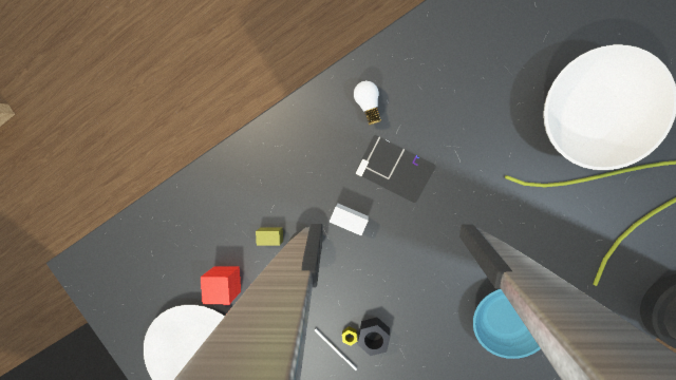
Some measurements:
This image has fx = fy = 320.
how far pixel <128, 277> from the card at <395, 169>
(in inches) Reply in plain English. The direct distance between pixel <128, 277> and the card at <395, 169> works out to 16.1 inches.
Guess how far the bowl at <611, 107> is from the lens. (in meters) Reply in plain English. The depth of the bowl at <611, 107> is 0.360 meters.
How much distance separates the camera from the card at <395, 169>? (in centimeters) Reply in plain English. The card at <395, 169> sits 39.8 centimeters from the camera.
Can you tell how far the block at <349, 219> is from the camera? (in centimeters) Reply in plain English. The z-distance from the camera to the block at <349, 219> is 38.8 centimeters.
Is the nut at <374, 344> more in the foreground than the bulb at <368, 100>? nope
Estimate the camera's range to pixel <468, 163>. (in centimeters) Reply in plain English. From the lens, pixel <468, 163> is about 38.9 centimeters away.
